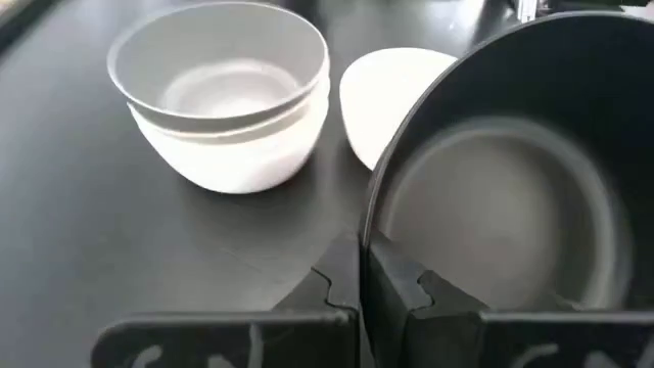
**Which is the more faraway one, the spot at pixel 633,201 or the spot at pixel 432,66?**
The spot at pixel 432,66

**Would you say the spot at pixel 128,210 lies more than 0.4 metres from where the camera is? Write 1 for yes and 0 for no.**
0

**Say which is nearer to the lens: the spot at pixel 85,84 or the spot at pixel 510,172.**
The spot at pixel 510,172

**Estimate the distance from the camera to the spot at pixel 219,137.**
0.22 metres

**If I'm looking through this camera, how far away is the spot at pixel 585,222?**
0.16 metres

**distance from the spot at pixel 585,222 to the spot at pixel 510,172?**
0.05 metres

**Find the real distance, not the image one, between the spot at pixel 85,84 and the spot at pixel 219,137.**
0.26 metres

